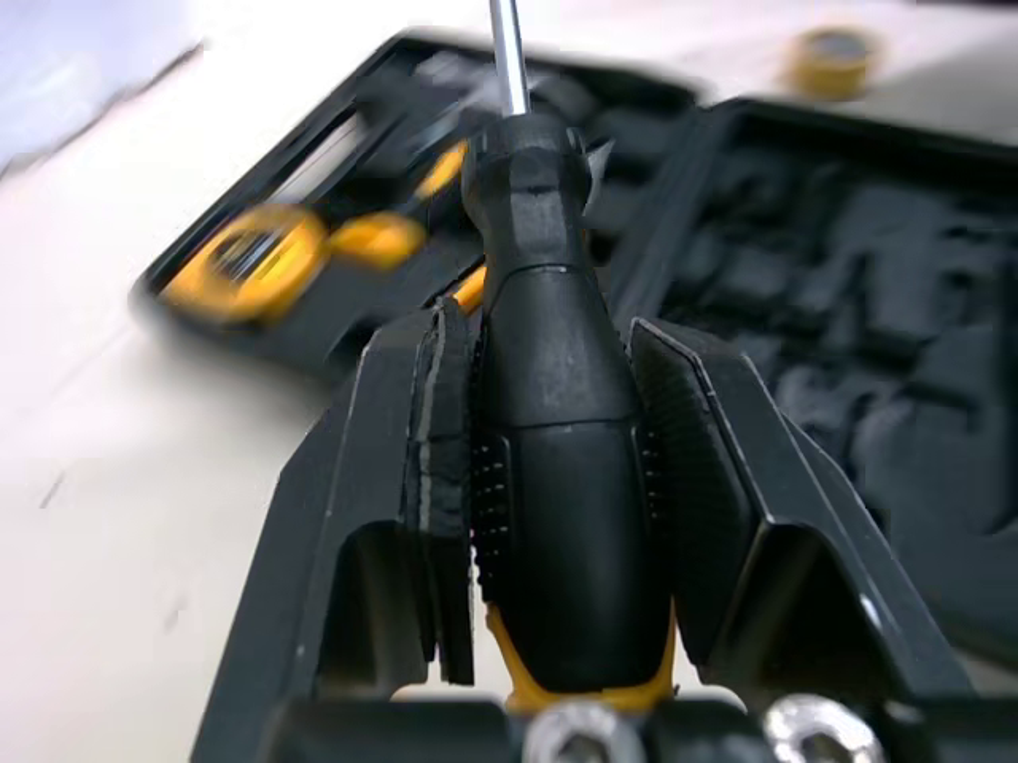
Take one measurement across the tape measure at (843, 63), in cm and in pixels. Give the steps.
Physical span ≈ 4.6 cm
Edge pixels: (789, 63), (874, 63)
Apparent span = 874 − 789 = 85 px
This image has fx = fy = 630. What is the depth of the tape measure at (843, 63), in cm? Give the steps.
Distance from the camera = focal length × physical span ÷ apparent span = 630 × 4.6 ÷ 85 = 34.1 cm
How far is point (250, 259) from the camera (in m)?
0.26
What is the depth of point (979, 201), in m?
0.27
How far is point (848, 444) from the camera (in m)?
0.22
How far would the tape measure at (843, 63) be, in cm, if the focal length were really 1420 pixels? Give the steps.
Distance from the camera = focal length × physical span ÷ apparent span = 1420 × 4.6 ÷ 85 = 76.8 cm
